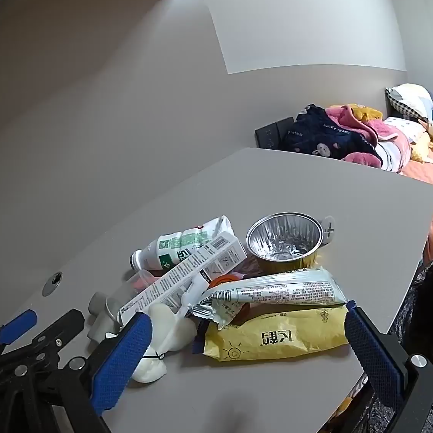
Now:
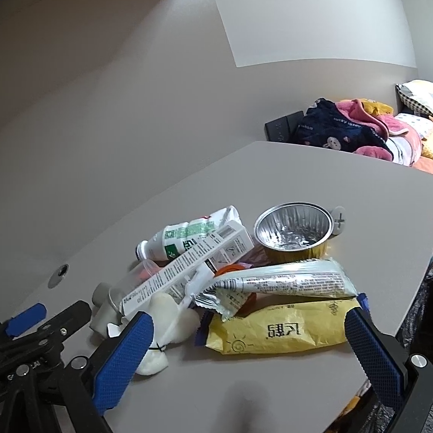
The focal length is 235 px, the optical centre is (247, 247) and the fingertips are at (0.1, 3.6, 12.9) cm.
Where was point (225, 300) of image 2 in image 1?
[221, 309]
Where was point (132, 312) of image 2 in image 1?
[130, 316]
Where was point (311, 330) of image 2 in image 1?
[303, 337]
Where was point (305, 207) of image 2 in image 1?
[296, 217]
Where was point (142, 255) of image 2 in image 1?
[137, 264]
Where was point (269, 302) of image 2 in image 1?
[262, 311]
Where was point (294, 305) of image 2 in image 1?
[287, 313]
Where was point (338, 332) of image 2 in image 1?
[329, 338]
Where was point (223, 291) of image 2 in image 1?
[219, 302]
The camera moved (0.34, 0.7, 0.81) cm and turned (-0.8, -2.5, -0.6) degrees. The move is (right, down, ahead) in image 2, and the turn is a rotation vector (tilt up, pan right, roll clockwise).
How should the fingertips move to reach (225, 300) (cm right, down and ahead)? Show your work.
In image 1: (221, 309)
Lens distortion: small
Corrected for the turn = (221, 309) rotated by (0.8, 2.5, 0.6) degrees = (231, 305)
Shift in x = 231 - 225 = 6 px, too small to triangulate
Depth ≈ 18.1 cm
Right of the camera ≈ -1.8 cm
Down from the camera ≈ 4.2 cm
Offset = (right, down, depth) - fingertips = (-1.8, 4.2, 18.1) - (0.1, 3.6, 12.9) = (-1.9, 0.6, 5.2) cm
Would the fingertips close on that exact spot? no
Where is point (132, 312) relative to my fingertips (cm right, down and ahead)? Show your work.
In image 1: (130, 316)
Lens distortion: too large to triangulate
Depth ≈ 19.0 cm
Right of the camera ≈ -10.5 cm
Down from the camera ≈ 6.0 cm
Offset = (right, down, depth) - fingertips = (-10.5, 6.0, 19.0) - (0.1, 3.6, 12.9) = (-10.6, 2.4, 6.1) cm
Would the fingertips close on that exact spot? no
